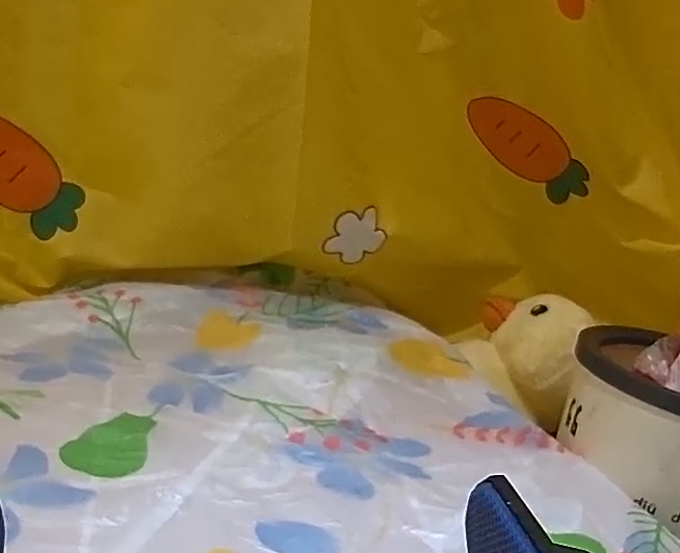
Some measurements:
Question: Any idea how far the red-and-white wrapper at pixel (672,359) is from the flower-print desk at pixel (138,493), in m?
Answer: 0.453 m

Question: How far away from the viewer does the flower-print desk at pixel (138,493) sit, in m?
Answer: 0.344 m

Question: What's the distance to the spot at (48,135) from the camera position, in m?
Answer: 0.562 m

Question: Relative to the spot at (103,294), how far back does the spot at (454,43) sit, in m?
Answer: 0.091 m

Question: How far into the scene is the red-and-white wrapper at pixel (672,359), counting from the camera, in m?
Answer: 0.510 m

